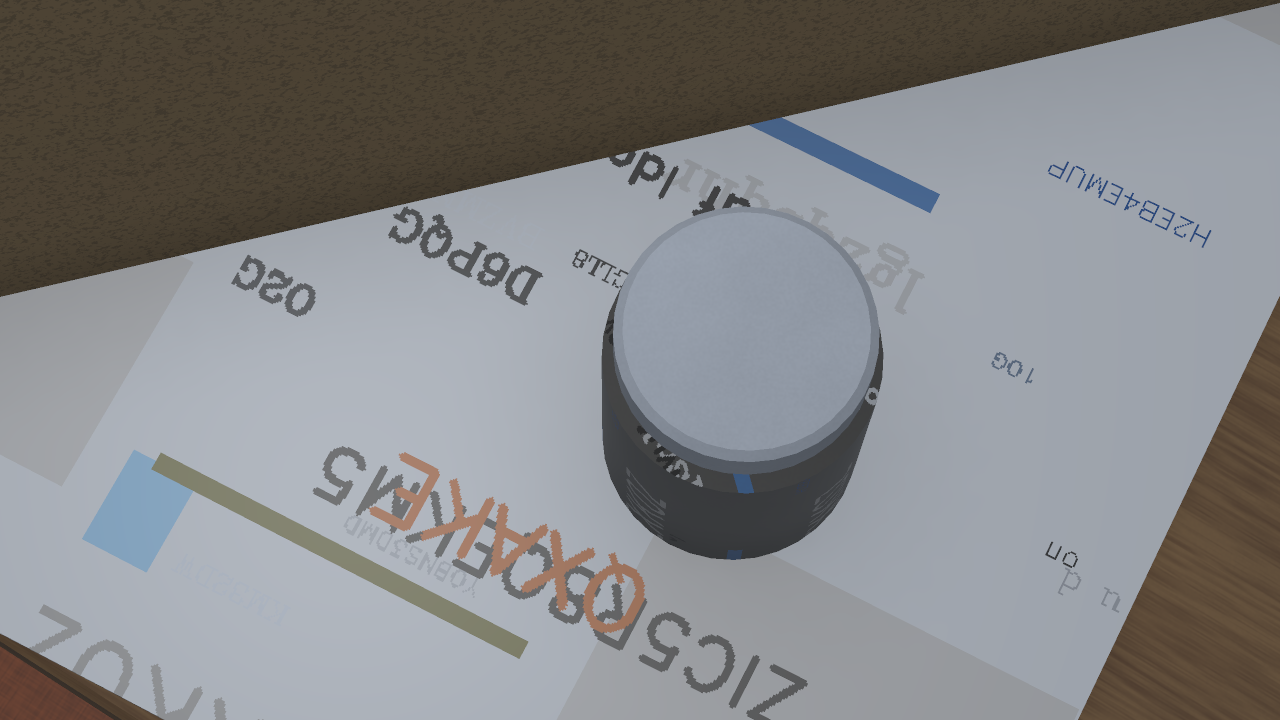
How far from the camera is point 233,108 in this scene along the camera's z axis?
0.638 metres

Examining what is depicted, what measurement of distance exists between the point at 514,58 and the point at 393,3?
5.1cm

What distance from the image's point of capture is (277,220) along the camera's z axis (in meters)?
0.713

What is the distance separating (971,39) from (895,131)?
0.033 metres

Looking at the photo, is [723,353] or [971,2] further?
[971,2]

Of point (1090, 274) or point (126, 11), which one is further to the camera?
point (1090, 274)

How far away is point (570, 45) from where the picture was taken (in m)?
0.651

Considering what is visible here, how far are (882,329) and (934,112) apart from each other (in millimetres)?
59

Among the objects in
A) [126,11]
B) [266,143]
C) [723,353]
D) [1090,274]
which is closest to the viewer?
[126,11]

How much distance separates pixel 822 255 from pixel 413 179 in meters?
0.130

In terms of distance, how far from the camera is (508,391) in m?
0.711

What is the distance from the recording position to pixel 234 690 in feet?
2.262

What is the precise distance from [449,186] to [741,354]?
5.19 inches

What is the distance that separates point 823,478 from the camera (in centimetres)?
63.9

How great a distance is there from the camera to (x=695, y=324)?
0.617m

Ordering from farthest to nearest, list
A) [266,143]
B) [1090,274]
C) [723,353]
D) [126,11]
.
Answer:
[1090,274] → [266,143] → [723,353] → [126,11]

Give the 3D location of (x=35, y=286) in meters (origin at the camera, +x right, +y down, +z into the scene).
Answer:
(-0.149, -0.018, 0.715)

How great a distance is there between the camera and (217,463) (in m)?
0.705

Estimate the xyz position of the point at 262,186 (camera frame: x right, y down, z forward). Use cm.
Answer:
(-9.0, -4.1, 68.8)

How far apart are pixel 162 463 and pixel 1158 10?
271 mm

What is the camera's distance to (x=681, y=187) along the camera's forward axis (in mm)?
726

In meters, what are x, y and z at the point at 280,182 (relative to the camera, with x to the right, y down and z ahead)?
(-0.086, -0.042, 0.688)

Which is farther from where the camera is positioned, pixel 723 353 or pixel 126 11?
pixel 723 353
